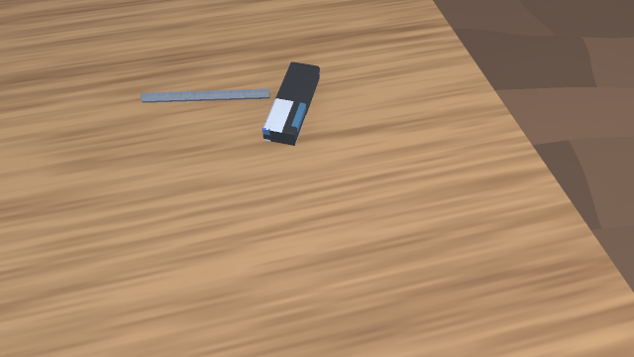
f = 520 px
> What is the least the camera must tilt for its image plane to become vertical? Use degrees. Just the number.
51
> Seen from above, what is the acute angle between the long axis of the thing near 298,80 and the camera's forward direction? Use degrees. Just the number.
13
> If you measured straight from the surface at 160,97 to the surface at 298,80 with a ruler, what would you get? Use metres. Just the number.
0.07
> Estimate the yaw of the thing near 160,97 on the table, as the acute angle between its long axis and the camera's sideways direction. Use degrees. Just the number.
3
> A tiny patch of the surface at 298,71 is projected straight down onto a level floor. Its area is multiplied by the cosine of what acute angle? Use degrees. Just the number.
0
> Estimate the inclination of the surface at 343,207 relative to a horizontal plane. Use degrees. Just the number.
0
